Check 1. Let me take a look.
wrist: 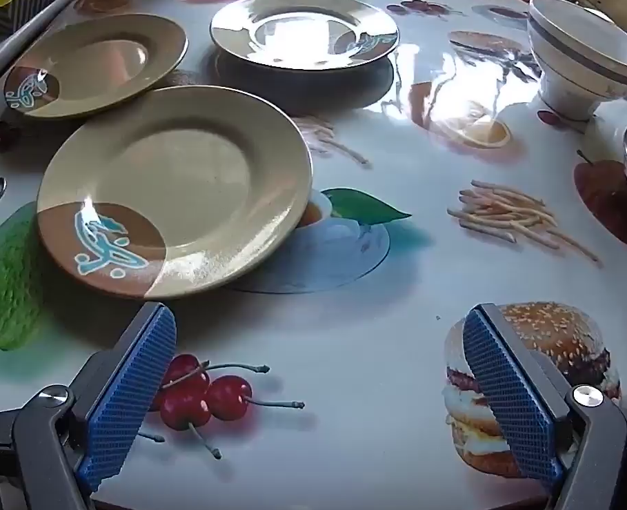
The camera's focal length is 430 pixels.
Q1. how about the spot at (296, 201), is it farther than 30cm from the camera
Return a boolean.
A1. false

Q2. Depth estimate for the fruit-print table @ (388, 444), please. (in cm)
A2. ~15.0cm

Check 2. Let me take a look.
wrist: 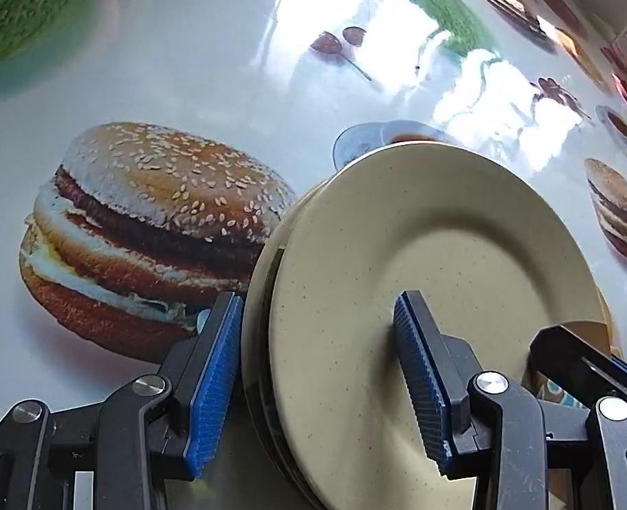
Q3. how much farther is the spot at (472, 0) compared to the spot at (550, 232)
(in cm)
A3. ~12.3cm

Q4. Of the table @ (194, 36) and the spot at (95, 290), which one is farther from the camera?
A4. the table @ (194, 36)

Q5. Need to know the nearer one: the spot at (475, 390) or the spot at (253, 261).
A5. the spot at (475, 390)

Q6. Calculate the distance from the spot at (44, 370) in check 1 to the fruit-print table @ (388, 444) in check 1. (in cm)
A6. ~14.6cm

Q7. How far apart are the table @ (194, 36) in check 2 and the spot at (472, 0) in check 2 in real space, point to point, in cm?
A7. ~24.6cm

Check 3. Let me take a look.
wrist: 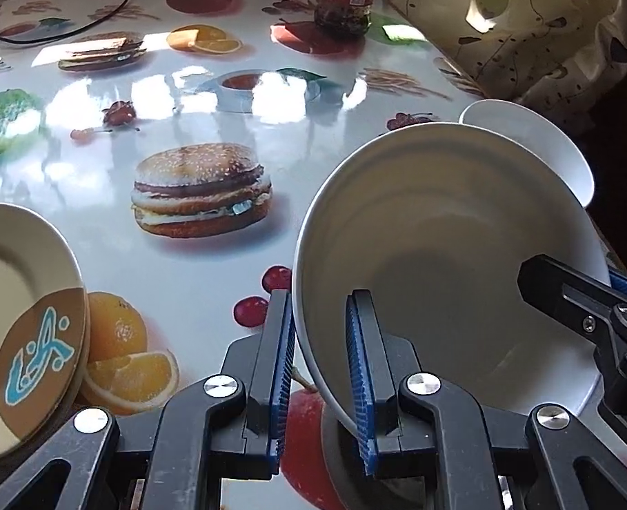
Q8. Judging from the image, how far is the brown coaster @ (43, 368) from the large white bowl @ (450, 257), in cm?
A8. ~18.2cm

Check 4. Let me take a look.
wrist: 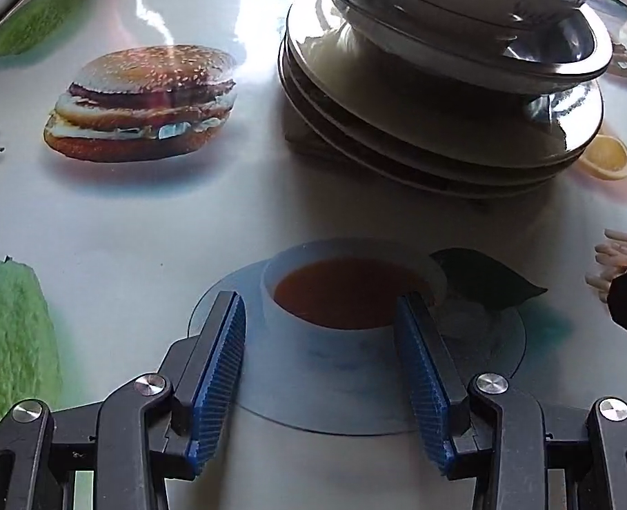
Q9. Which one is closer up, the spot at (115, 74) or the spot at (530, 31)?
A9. the spot at (530, 31)

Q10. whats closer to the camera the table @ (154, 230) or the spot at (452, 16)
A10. the spot at (452, 16)

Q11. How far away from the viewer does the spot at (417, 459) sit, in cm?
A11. ~11.3cm

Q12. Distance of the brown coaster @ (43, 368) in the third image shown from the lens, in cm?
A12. ~16.1cm

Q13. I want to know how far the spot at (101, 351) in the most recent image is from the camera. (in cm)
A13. ~12.3cm

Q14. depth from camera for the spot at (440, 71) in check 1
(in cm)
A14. ~30.0cm

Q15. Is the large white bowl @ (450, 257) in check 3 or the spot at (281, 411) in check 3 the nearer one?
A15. the spot at (281, 411) in check 3

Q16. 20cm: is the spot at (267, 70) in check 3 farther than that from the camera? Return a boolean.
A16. true

